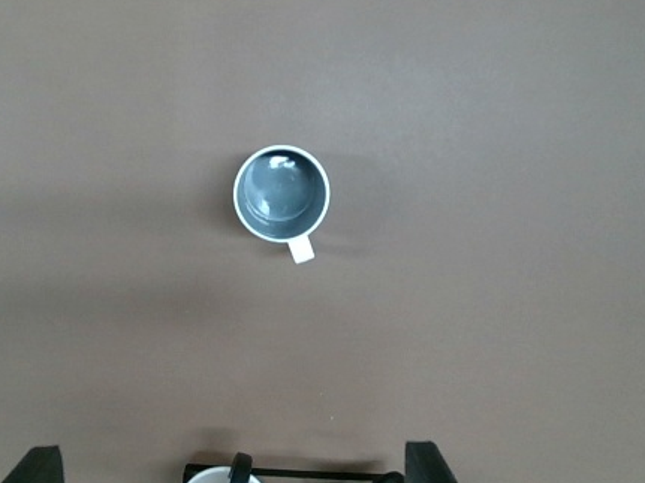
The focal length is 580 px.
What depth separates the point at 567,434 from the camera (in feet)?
2.136

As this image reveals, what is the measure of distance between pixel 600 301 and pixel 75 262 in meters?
0.549

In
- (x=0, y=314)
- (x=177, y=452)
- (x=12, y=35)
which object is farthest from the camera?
(x=177, y=452)

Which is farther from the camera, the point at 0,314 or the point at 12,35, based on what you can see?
the point at 0,314

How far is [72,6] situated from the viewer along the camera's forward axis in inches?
21.21

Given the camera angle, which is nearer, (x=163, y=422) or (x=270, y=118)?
(x=270, y=118)

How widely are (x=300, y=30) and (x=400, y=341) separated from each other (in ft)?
1.090

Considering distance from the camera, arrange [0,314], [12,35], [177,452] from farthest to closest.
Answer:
[177,452] → [0,314] → [12,35]

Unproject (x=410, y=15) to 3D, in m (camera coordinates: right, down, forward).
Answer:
(0.084, -0.218, 0.566)

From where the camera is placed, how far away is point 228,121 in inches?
22.43

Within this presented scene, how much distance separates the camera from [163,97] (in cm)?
56.0

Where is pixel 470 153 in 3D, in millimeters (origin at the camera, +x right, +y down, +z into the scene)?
(147, -88, 593)

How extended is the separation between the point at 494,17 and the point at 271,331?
38.2 centimetres

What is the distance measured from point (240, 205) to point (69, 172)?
0.584ft

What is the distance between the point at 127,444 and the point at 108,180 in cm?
28.9

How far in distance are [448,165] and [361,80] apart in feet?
0.399

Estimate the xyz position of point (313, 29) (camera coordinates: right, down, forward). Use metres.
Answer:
(-0.009, -0.206, 0.561)

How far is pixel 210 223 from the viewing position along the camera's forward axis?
0.585 metres

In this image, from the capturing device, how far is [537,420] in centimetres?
64.6

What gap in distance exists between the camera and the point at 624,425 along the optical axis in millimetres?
654

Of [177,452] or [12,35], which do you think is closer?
[12,35]

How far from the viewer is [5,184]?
0.561 metres

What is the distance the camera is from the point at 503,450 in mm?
649
